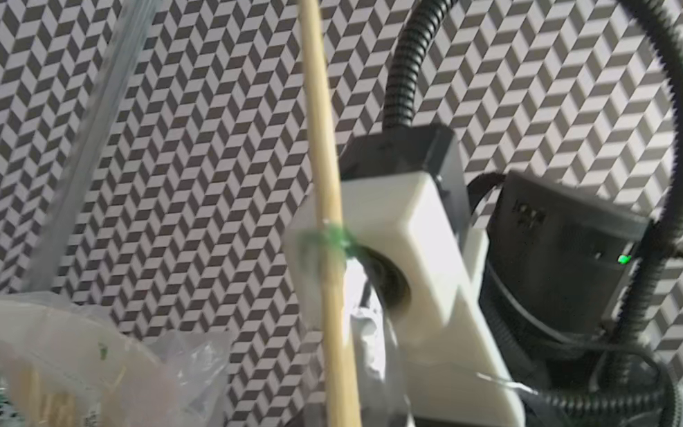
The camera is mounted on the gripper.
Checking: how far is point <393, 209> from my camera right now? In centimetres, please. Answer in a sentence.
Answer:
Point <393, 209> sits 9.1 centimetres from the camera.
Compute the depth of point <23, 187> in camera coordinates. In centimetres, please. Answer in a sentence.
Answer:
The camera is separated from point <23, 187> by 68.3 centimetres.
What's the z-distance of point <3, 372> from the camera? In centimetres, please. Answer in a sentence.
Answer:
Point <3, 372> is at a depth of 34.7 centimetres.
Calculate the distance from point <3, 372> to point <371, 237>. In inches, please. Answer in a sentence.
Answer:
The distance separating point <3, 372> and point <371, 237> is roughly 15.3 inches.
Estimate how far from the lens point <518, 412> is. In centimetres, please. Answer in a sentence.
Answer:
In this image, the depth of point <518, 412> is roughly 12.2 centimetres.
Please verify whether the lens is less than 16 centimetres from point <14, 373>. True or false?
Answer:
false
